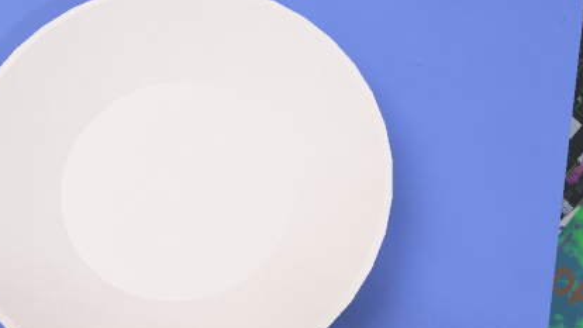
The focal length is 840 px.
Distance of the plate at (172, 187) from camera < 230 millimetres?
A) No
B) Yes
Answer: A) No
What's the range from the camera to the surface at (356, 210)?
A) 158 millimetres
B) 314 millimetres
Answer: B) 314 millimetres
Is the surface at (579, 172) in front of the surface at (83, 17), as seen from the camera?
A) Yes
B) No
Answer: B) No
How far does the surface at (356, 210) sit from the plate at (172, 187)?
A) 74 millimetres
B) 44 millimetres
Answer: A) 74 millimetres
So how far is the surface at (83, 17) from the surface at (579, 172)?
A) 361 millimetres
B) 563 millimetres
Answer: A) 361 millimetres
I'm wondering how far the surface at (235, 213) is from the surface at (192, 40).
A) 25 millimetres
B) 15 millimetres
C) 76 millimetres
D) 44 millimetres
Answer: C) 76 millimetres
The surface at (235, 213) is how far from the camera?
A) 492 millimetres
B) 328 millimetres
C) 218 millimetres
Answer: B) 328 millimetres
